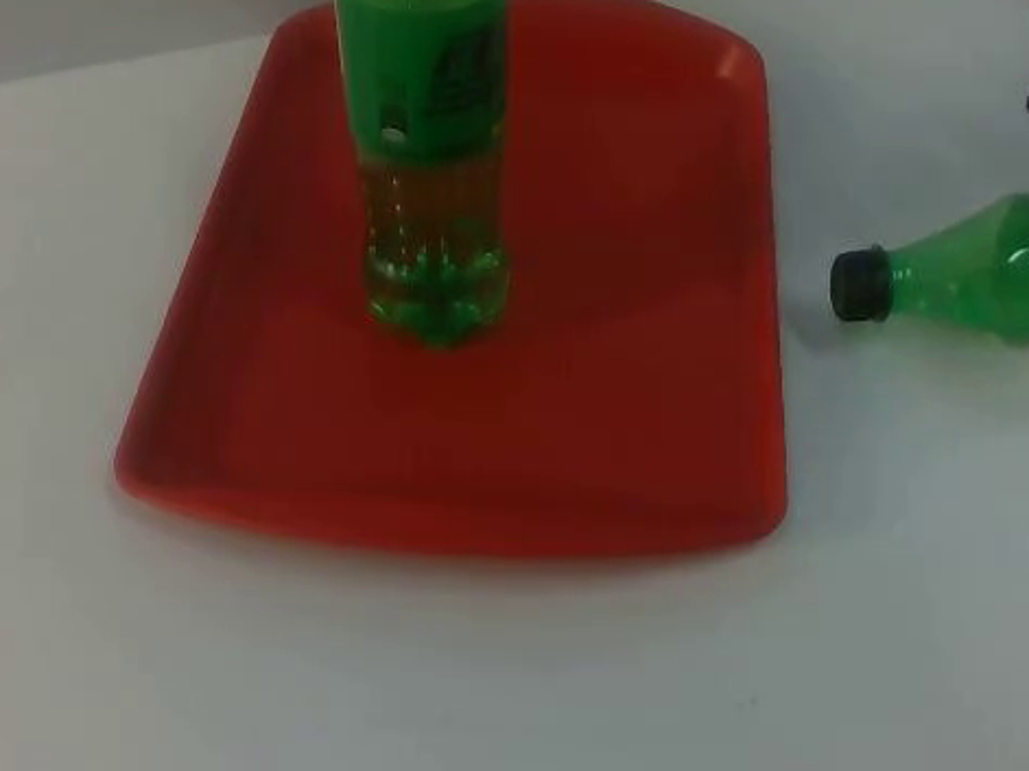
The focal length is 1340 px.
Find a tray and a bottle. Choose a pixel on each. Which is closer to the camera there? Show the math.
Tray: pixel (610, 426), depth ≈ 54.0 cm
Bottle: pixel (420, 33), depth ≈ 45.1 cm
Depths: 45.1 < 54.0
Answer: bottle
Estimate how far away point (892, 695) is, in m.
0.465
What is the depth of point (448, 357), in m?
0.563
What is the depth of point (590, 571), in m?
0.496
